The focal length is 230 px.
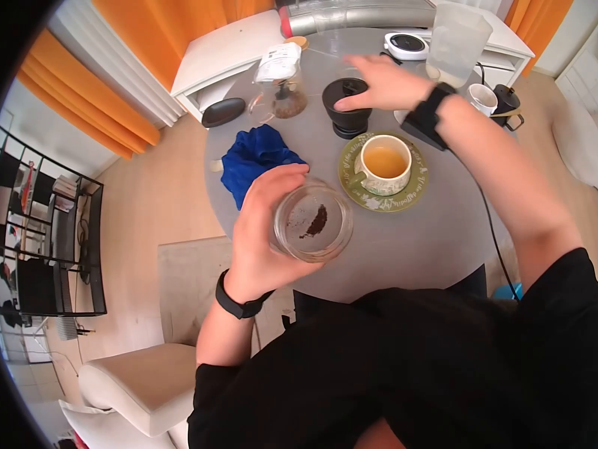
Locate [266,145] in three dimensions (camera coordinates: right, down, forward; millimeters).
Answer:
(-65, -147, 416)

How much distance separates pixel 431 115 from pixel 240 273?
10.44 inches

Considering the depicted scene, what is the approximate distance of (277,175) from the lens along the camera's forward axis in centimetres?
20.9

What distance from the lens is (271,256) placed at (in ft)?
0.71

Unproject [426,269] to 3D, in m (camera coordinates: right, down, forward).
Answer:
(0.219, 0.079, 0.353)

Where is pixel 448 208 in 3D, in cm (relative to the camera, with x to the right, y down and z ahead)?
(27.9, -3.3, 37.0)

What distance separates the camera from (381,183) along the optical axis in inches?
13.72

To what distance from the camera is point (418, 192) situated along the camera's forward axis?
362mm

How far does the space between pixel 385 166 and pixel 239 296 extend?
1.028 feet

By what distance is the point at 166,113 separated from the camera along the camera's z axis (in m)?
1.25

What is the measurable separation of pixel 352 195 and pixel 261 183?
0.719ft

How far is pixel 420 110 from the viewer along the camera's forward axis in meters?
0.21

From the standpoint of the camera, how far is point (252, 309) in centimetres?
26.4

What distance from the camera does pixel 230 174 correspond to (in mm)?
404

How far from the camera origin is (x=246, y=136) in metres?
0.42

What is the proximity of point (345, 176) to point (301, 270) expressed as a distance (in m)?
0.22
